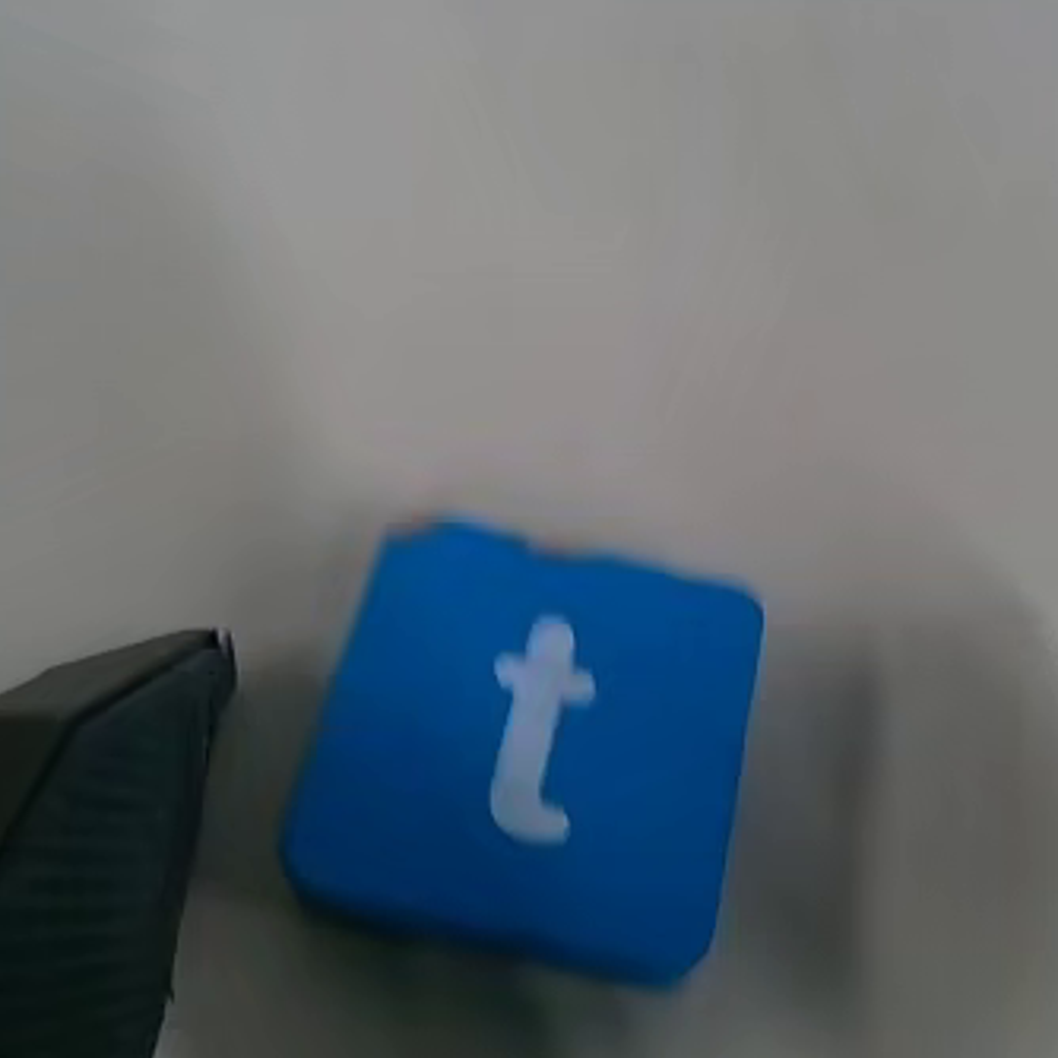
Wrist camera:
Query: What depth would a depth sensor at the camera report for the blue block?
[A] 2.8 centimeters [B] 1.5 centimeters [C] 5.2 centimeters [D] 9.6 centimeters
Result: [D]
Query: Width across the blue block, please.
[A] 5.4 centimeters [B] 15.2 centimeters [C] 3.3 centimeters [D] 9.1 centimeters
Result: [C]
